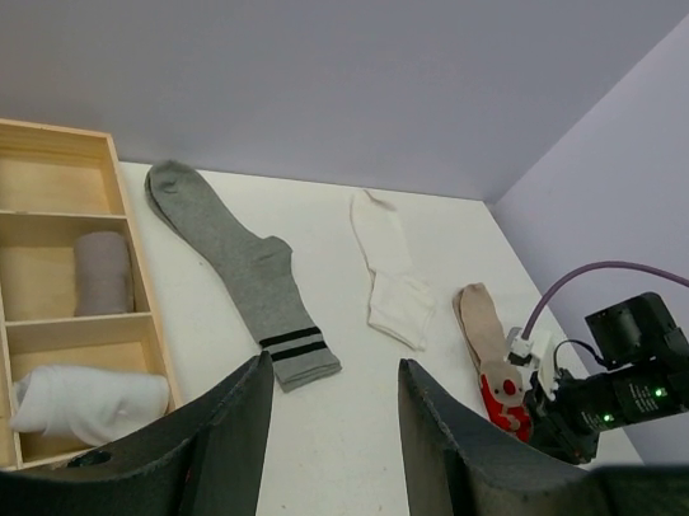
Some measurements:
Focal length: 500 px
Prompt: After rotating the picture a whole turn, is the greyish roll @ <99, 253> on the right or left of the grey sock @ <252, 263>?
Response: left

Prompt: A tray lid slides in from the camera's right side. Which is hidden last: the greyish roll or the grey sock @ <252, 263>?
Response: the greyish roll

